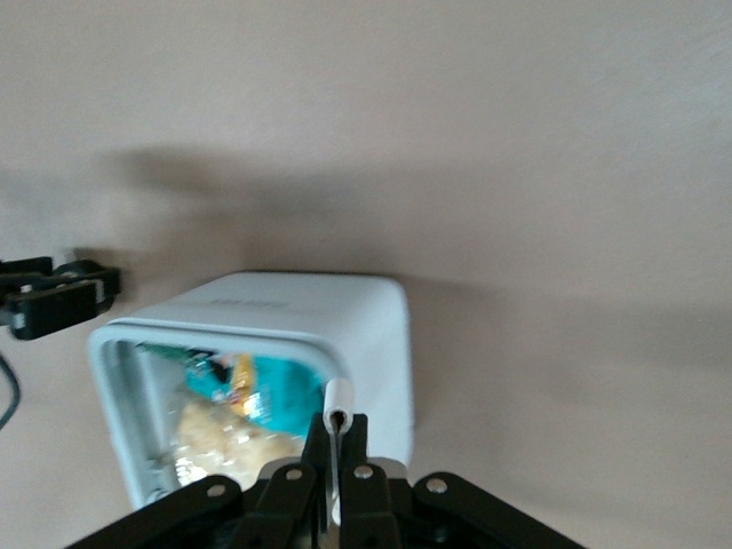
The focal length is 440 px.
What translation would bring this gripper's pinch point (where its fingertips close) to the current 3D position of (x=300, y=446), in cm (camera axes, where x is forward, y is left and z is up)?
(5.7, 2.4, -2.6)

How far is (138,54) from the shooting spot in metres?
0.313

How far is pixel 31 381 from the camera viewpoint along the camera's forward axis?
0.464m

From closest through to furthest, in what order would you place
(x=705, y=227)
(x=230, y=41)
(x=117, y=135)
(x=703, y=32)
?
(x=703, y=32) → (x=705, y=227) → (x=230, y=41) → (x=117, y=135)

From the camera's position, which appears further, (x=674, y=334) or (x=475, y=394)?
(x=475, y=394)

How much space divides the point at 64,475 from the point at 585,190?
59.0 centimetres

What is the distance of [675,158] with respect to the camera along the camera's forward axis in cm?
22.3

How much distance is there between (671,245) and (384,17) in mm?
202

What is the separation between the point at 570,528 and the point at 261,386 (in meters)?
0.240

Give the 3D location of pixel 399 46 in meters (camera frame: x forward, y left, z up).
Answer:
(0.253, -0.018, 0.132)

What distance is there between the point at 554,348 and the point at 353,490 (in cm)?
19.8

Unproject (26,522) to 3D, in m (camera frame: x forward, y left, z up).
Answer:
(0.549, 0.427, -0.307)

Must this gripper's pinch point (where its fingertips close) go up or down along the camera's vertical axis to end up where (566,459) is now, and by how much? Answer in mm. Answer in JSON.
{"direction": "down", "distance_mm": 59}

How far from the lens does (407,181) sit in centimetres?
27.2

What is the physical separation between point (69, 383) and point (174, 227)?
233 mm

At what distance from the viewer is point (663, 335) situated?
0.810ft

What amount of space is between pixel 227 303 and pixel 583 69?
0.744 feet

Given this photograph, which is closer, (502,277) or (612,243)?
(612,243)

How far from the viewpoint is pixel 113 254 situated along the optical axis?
375 millimetres

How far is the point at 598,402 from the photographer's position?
0.883ft

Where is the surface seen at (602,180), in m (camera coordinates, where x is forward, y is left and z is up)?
(0.237, -0.126, 0.052)

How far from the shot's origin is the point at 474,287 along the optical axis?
276 mm

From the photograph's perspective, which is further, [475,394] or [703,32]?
[475,394]

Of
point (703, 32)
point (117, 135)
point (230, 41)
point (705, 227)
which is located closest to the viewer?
point (703, 32)

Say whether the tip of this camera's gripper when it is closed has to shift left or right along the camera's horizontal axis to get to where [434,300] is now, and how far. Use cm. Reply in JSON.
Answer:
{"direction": "right", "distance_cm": 5.3}

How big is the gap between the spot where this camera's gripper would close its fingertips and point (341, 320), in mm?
61

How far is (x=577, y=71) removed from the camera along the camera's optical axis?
227 millimetres
